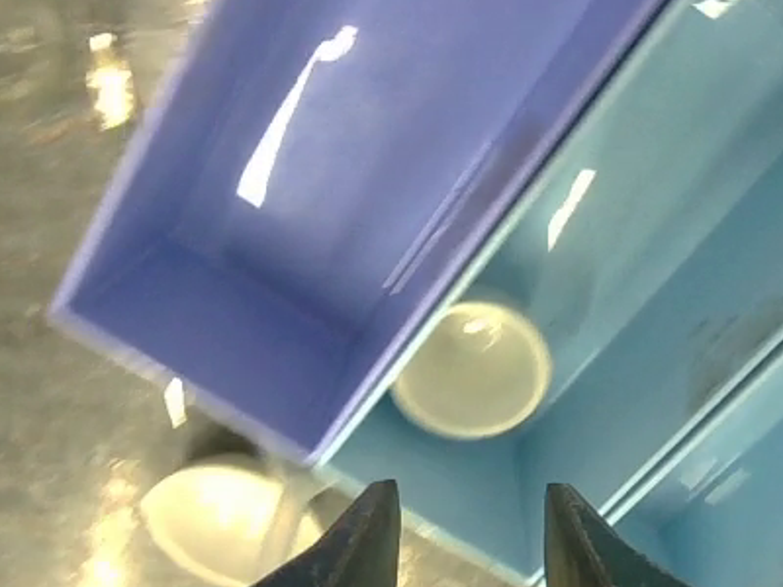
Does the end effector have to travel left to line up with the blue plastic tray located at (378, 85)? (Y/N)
Y
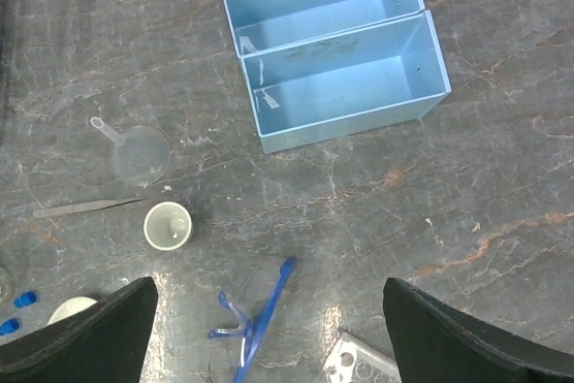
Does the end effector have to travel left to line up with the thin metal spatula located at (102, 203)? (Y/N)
Y
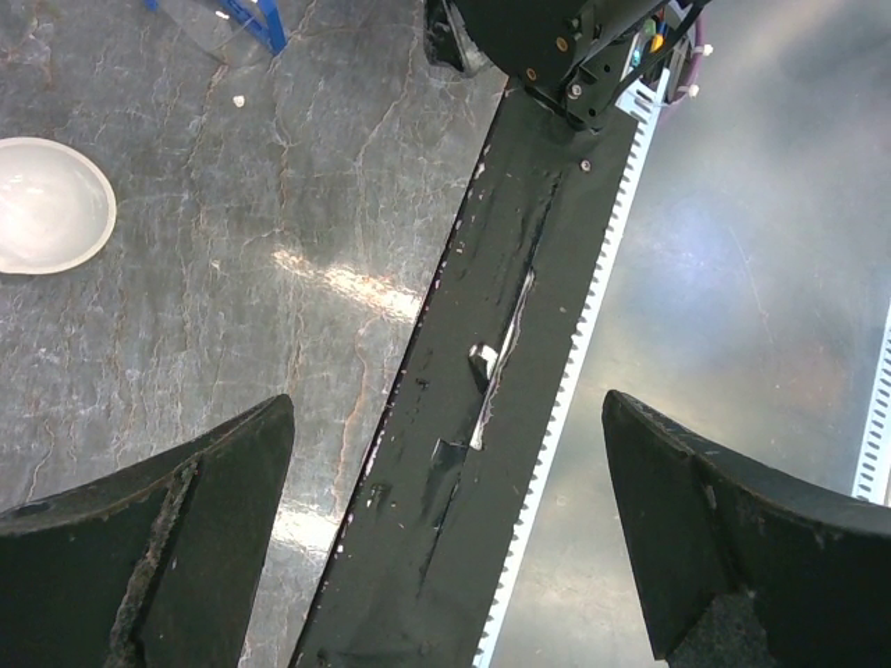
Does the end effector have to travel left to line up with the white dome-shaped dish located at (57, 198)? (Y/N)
Y
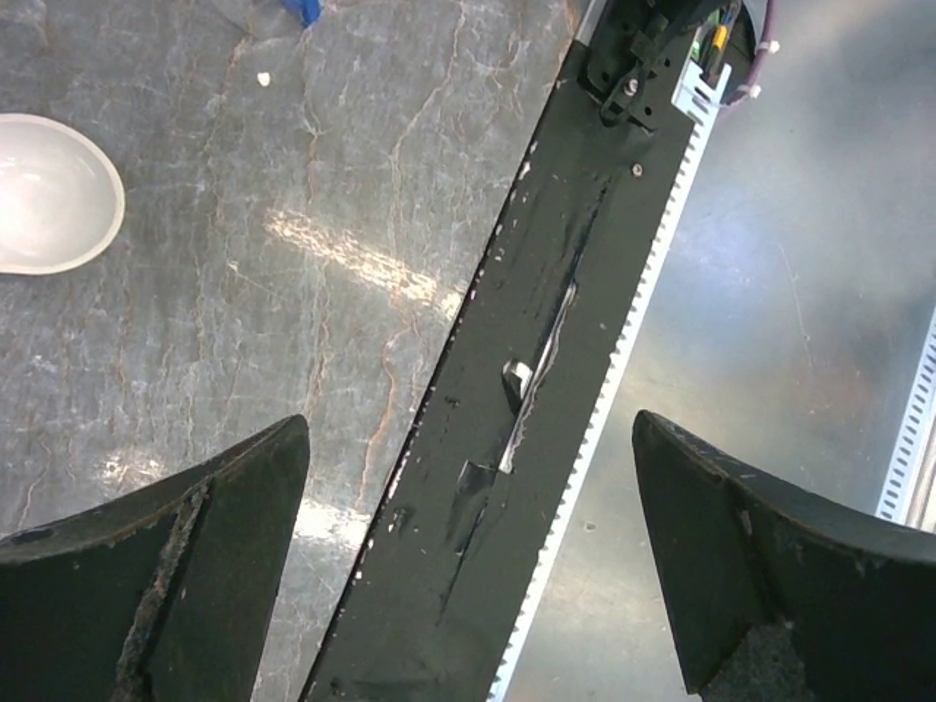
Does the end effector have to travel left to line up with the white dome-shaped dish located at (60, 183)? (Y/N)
Y
